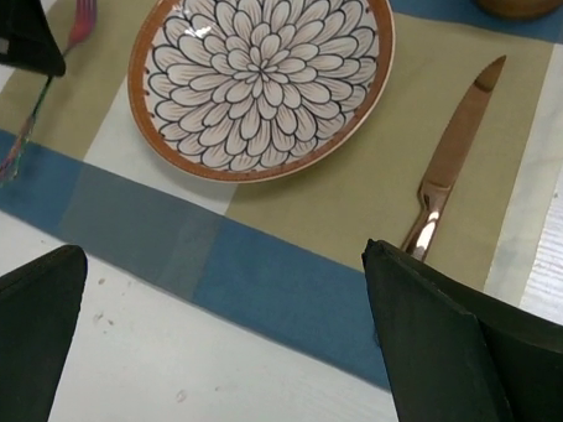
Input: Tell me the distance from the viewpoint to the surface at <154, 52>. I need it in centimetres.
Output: 38.9 centimetres.
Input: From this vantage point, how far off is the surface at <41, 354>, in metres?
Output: 0.114 metres.
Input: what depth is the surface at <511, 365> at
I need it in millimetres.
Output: 73 millimetres.
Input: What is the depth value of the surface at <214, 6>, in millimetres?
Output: 402 millimetres.
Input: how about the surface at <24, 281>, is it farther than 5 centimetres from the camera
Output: Yes.
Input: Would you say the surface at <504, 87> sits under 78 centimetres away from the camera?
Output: Yes.
